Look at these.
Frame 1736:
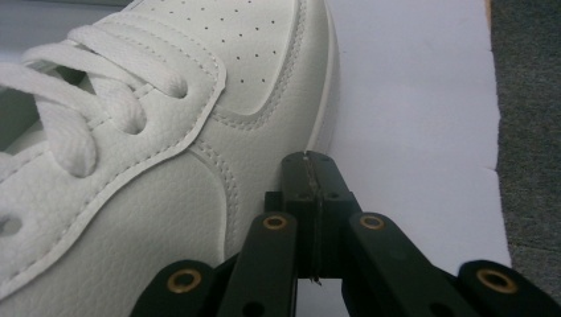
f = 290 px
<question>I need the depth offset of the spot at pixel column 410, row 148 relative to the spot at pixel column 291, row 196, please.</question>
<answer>60 millimetres</answer>
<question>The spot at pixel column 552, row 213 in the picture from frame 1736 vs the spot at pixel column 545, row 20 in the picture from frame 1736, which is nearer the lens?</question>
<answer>The spot at pixel column 552, row 213 in the picture from frame 1736</answer>
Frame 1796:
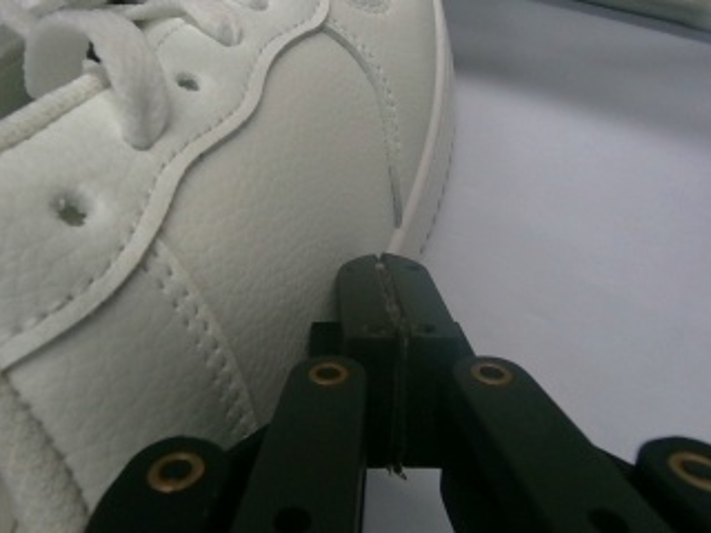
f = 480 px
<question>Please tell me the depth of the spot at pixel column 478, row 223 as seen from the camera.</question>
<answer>155 millimetres</answer>
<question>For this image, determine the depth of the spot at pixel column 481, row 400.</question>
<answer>66 millimetres</answer>
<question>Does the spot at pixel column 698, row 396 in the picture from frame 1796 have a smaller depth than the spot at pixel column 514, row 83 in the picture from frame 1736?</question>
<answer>Yes</answer>
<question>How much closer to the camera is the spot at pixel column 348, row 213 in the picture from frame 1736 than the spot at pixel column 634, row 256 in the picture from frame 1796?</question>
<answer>67 millimetres</answer>
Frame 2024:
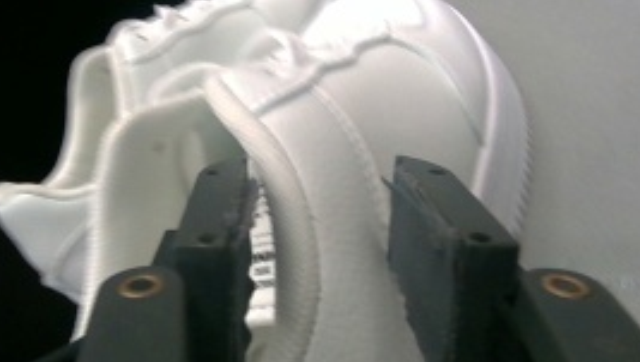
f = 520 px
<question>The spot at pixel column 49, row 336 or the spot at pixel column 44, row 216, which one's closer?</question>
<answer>The spot at pixel column 44, row 216</answer>
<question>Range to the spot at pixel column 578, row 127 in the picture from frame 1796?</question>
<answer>161 millimetres</answer>
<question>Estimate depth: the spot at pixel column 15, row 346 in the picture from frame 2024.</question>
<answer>1151 millimetres</answer>
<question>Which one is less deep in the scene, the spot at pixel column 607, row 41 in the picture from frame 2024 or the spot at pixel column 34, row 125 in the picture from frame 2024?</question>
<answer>The spot at pixel column 607, row 41 in the picture from frame 2024</answer>
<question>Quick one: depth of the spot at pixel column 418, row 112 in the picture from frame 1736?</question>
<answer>146 millimetres</answer>
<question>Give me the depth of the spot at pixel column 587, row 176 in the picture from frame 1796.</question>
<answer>155 millimetres</answer>
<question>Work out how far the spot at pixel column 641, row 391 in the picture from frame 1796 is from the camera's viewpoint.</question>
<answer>133 millimetres</answer>
